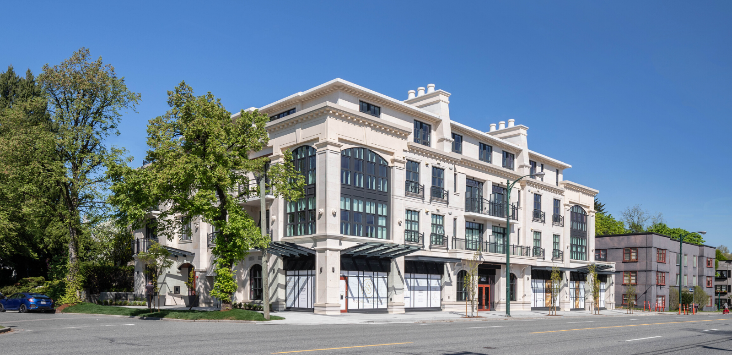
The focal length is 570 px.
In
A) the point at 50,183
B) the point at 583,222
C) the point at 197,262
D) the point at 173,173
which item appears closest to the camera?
the point at 173,173

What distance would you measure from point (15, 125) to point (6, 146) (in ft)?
16.1

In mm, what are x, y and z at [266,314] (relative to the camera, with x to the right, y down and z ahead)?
(-4757, 6532, 26938)

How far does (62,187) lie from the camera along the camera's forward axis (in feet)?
118

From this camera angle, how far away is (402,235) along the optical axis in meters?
37.3

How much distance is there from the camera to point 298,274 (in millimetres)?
34844

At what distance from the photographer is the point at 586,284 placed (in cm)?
5731

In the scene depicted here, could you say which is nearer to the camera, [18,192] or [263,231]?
[263,231]

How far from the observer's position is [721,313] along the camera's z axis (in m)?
68.1

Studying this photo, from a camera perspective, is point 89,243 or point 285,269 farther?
point 89,243

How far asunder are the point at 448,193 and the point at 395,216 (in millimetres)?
6398

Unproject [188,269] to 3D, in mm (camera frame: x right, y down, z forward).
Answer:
(-14016, 7234, 44750)

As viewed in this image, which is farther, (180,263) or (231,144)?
(180,263)

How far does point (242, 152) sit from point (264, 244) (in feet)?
15.4

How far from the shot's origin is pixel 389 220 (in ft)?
121

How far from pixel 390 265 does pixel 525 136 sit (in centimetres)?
2182

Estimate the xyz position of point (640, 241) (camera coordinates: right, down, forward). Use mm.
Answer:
(31974, 7401, 65875)

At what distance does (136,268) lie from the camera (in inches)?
1905

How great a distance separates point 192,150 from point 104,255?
34472 millimetres

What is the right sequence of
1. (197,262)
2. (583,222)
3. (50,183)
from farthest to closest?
(583,222) → (197,262) → (50,183)

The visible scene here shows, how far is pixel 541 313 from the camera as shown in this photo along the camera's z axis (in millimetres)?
44375

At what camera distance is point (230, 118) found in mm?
28250

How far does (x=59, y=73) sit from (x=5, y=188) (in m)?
8.13
